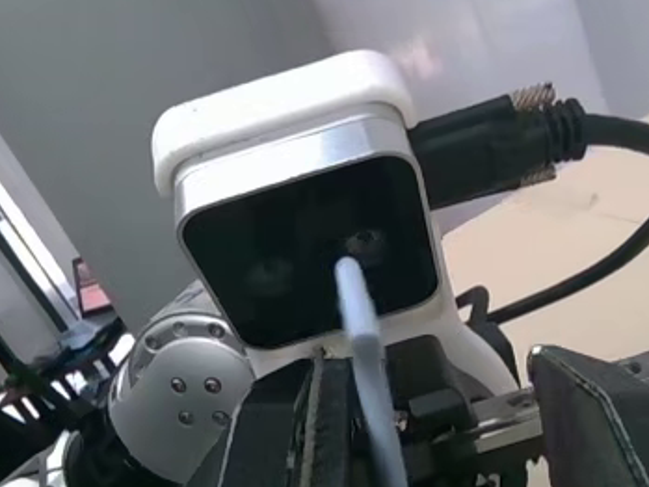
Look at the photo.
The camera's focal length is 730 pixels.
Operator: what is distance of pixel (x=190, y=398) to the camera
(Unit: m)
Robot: 0.227
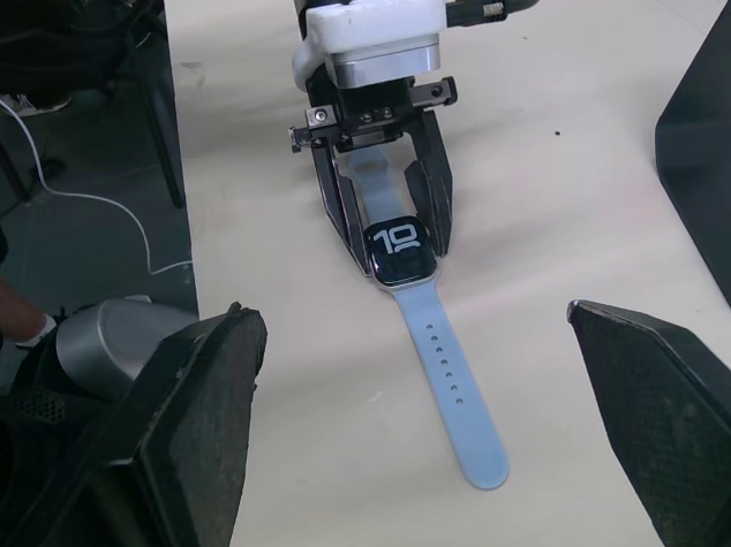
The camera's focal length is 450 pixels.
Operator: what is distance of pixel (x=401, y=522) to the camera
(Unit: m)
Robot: 0.176
